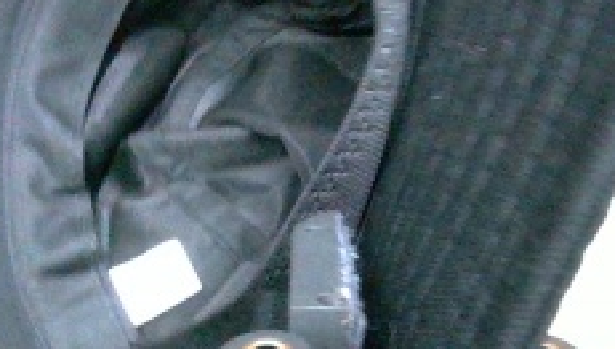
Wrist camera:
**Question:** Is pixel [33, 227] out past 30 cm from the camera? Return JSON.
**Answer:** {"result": false}

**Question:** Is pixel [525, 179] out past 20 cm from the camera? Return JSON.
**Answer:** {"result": false}

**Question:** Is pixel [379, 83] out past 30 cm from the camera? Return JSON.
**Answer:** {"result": false}

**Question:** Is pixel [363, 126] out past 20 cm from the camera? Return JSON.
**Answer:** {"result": false}

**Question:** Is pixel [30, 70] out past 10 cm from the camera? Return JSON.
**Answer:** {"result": true}

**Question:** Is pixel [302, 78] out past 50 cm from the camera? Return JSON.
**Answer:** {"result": false}

